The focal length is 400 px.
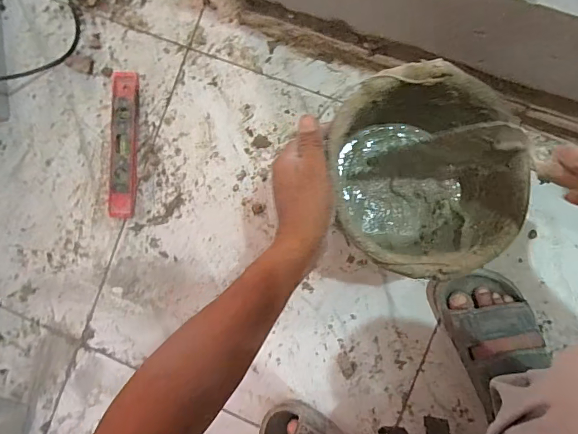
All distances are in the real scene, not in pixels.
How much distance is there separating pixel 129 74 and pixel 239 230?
0.980 ft

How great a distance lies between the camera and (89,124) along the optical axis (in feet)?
2.122

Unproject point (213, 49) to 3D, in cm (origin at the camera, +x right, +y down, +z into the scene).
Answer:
(-11.5, -25.8, 62.1)

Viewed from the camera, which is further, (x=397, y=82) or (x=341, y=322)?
(x=341, y=322)

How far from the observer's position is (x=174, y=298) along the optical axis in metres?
0.632

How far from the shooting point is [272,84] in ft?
1.996

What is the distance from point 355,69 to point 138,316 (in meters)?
0.504

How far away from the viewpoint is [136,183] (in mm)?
633

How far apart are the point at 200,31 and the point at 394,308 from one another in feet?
1.681

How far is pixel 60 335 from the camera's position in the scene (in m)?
0.651

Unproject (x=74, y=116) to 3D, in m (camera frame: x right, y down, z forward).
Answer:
(-0.343, -0.160, 0.653)

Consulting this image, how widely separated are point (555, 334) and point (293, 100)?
49.6 cm

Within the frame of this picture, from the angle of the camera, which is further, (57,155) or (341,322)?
(57,155)

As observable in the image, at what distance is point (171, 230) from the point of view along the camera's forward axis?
0.630 m

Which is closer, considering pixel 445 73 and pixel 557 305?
pixel 445 73

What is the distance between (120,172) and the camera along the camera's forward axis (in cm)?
62.9

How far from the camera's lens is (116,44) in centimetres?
63.9

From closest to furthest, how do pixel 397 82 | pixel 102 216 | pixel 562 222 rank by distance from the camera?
pixel 397 82, pixel 562 222, pixel 102 216

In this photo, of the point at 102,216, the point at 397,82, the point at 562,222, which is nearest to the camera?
the point at 397,82

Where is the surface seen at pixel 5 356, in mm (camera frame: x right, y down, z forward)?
(-459, 226, 661)

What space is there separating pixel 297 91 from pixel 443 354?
1.440 feet

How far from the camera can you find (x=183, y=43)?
0.626 metres

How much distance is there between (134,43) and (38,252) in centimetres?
36.8
